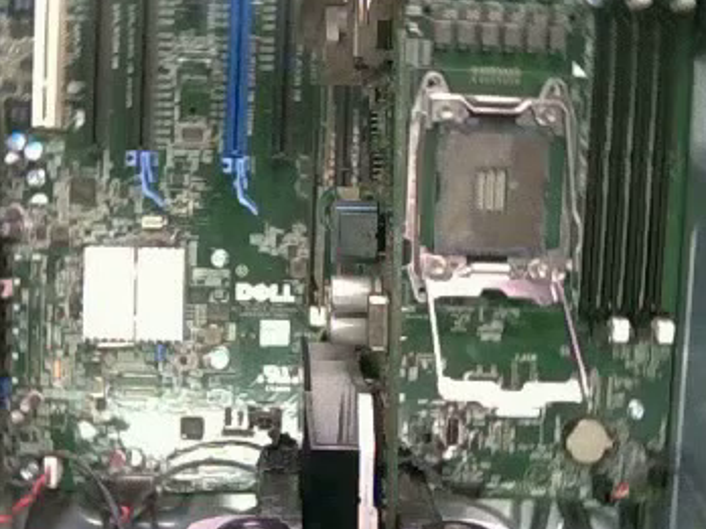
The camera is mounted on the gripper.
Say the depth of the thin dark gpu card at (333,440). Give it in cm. 13.0cm
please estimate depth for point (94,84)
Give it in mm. 340mm
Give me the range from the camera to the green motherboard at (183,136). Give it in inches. 13.7in
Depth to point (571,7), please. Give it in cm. 36.2cm
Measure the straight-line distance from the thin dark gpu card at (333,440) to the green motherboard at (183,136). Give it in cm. 24.5cm
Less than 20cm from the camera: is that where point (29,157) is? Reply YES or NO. NO
